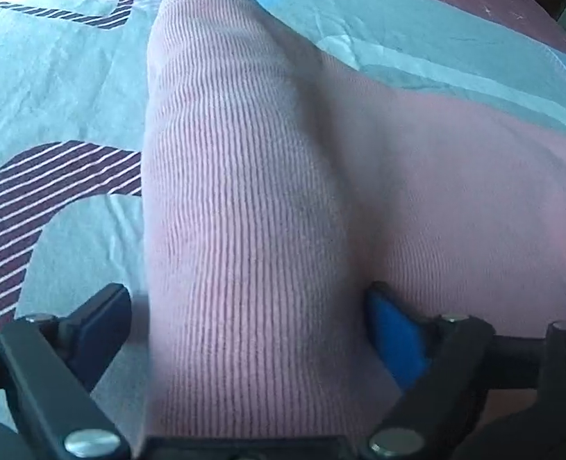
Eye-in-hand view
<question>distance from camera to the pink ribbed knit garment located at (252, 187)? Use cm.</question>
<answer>13.3 cm.</answer>
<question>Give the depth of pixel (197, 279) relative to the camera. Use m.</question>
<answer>0.120 m.</answer>
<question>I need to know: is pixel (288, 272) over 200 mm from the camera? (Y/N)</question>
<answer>N.</answer>
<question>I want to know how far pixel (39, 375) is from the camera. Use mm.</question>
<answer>75 mm.</answer>
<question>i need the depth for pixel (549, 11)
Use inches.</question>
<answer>119.6 in.</answer>
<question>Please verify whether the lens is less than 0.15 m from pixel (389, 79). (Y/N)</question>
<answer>N.</answer>
